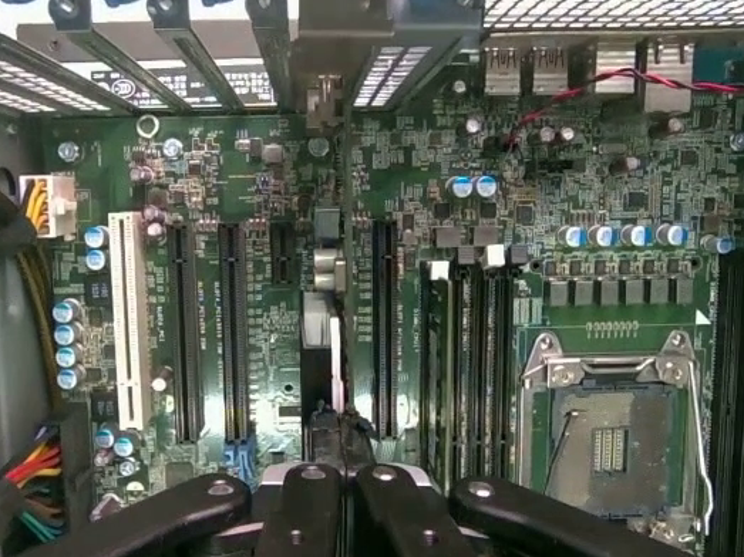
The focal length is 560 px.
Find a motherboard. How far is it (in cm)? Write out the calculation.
Location: (517, 279)
Endpoints: (54, 277), (714, 323)
Apparent size = sqrt((714 - 54)^2 + (323 - 277)^2) = 662 px
True size ≈ 27.4 cm
Distance = focal length * true size / apparent size = 560 * 27.4 / 662 = 23.2 cm
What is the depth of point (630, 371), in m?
0.23
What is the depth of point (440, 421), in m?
0.23
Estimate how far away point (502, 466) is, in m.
0.23
